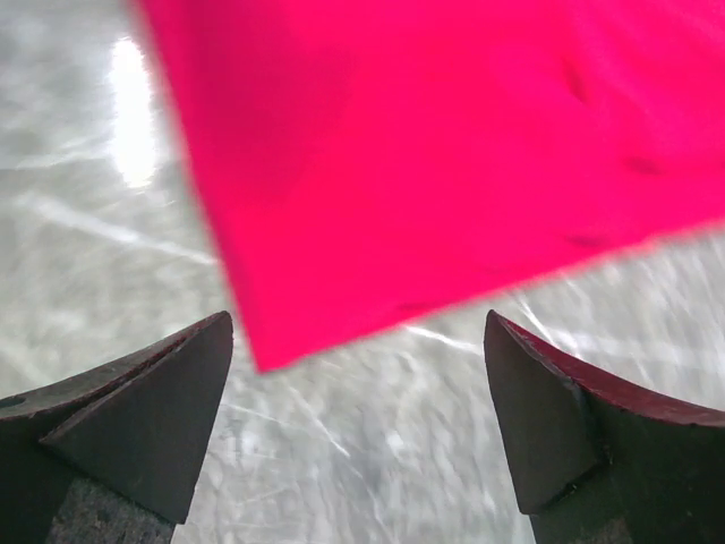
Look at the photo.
> Along the viewing direction, how far away is point [189, 366]? Tell me briefly.
Depth: 5in.
> Which is at less depth: point [561, 342] or point [201, 188]? Answer in a sentence.
It looks like point [201, 188] is nearer.
> Is the distance from the camera to point [565, 23] greater than the distance to point [585, 493]? Reply YES or NO.
YES
> Determine whether point [435, 36] is located at a distance greater than 16in from the camera. Reply YES or NO.
NO
